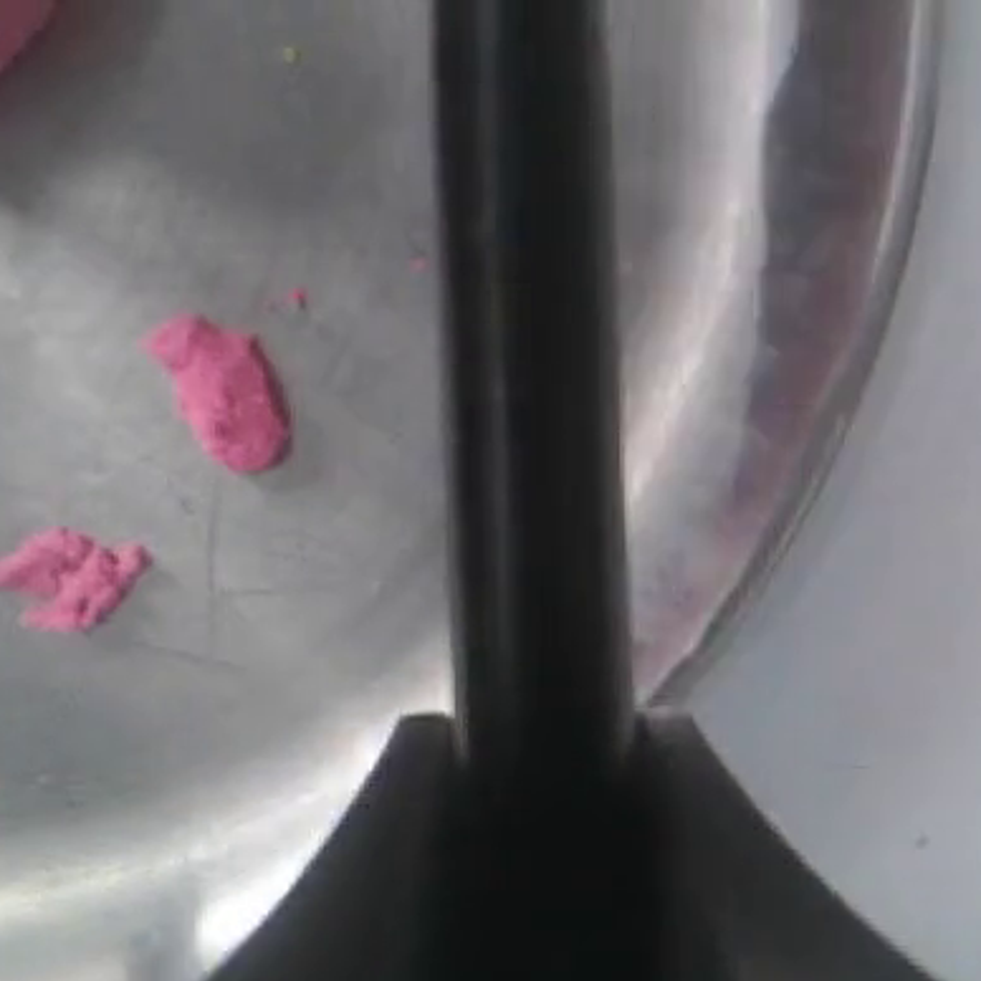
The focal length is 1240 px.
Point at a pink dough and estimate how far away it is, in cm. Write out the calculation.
Pixel: (231, 398)
Edge pixels: (187, 317), (268, 465)
Span in the image = √((268 − 187)² + (465 − 317)²) = 169 px
True span ≈ 2.2 cm
Distance from the camera = focal length × true span ÷ span in the image = 1240 × 2.2 ÷ 169 = 16.1 cm
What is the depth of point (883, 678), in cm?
17.6
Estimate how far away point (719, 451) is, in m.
0.168
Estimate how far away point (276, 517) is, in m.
0.166
